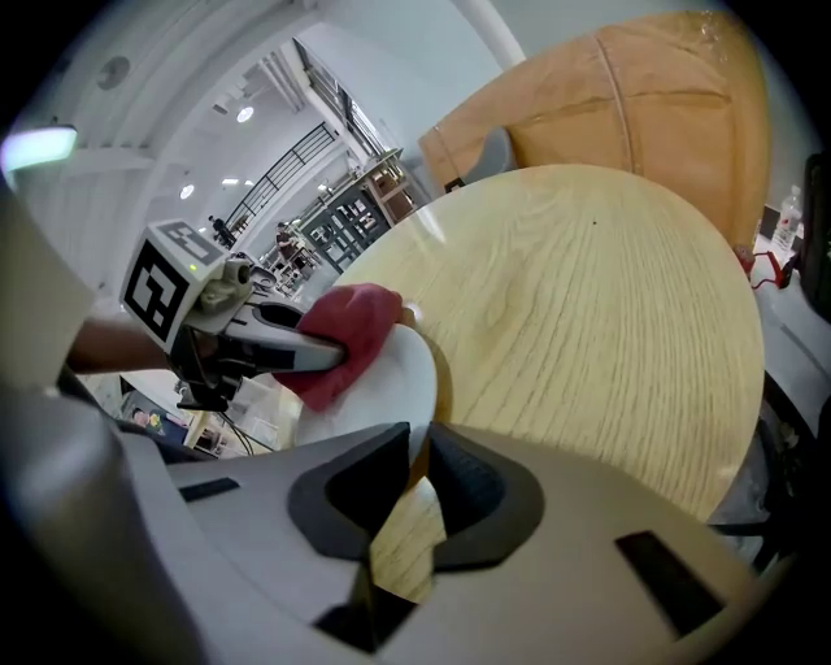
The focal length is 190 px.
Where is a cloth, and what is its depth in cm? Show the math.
Position in the image: (344, 337)
Opposite edges: (308, 312), (369, 364)
Size in the image = sqrt((369 - 308)**2 + (364 - 312)**2) = 80 px
Actual size ~ 7.6 cm
Distance = focal length * actual size / size in the image = 190 * 7.6 / 80 = 18.1 cm
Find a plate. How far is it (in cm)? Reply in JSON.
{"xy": [386, 381], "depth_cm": 14.7}
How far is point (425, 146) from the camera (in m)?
1.338
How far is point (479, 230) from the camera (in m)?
0.235
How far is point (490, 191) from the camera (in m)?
0.300
